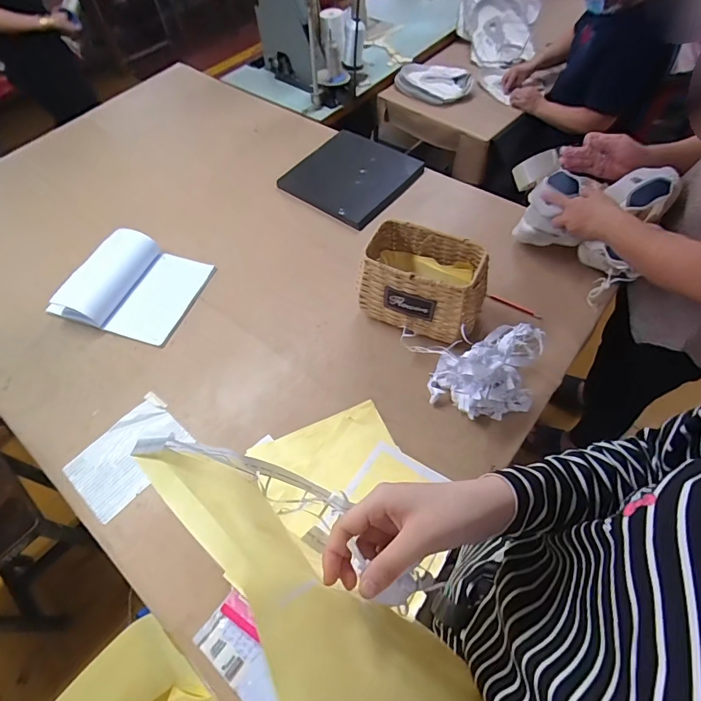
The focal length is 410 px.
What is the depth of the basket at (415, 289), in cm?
89.9
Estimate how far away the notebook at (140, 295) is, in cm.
101.3
